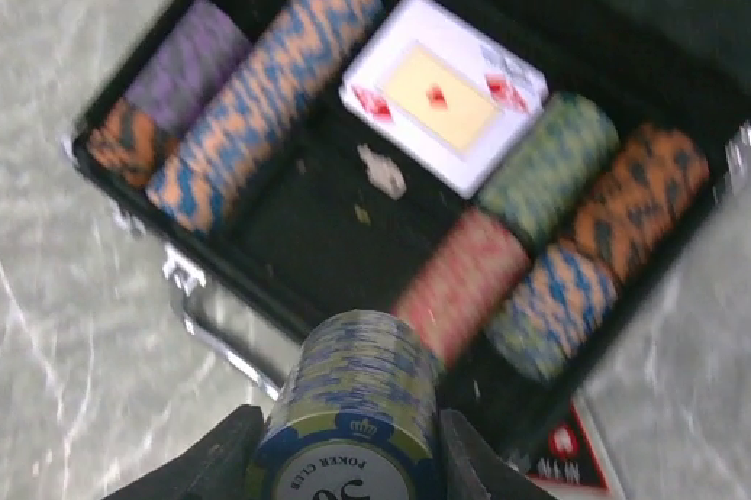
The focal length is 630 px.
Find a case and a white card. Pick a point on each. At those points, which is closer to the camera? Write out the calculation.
Case: pixel (702, 64), depth ~ 29.8 cm
White card: pixel (437, 86), depth ~ 33.0 cm
Depths: 29.8 < 33.0
Closer to the camera: case
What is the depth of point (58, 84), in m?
0.39
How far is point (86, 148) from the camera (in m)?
0.34
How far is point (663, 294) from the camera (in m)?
0.34
